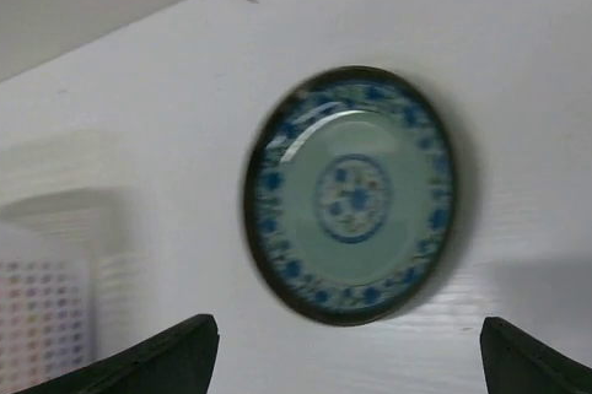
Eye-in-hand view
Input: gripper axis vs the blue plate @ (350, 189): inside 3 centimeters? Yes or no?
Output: no
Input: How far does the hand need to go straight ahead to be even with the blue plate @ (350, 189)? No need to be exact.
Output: 0.14 meters
